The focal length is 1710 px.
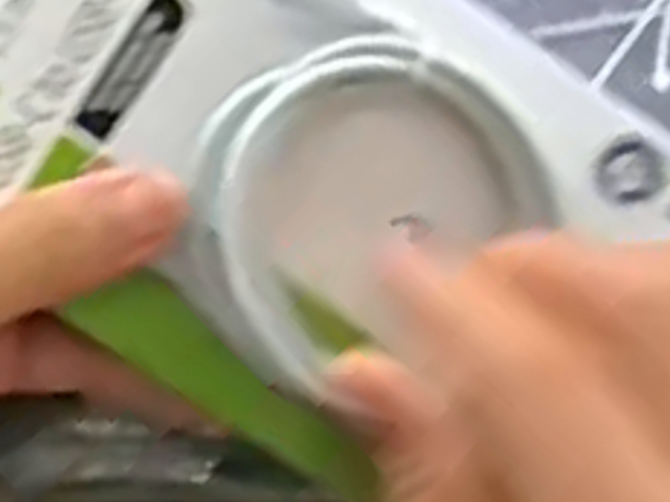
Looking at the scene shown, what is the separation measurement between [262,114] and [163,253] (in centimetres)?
3.4

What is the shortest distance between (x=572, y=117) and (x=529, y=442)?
0.09 metres

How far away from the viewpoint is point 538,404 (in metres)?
0.30

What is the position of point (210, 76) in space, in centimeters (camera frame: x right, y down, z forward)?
(-2.6, -3.6, 35.2)

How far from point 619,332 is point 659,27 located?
12.6 cm

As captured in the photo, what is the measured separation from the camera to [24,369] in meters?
0.37

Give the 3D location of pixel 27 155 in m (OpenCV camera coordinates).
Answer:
(-0.063, -0.019, 0.347)

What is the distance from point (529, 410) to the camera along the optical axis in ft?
1.00

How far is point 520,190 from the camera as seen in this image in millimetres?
358

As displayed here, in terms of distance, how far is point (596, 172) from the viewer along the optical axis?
36.8cm

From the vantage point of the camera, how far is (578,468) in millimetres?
299

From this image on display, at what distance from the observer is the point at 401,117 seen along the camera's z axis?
0.35 meters

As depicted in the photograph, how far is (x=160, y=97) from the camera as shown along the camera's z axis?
35.1 cm

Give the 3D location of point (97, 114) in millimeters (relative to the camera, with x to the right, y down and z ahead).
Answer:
(-49, -28, 348)

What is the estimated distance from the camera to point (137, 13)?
0.35 metres
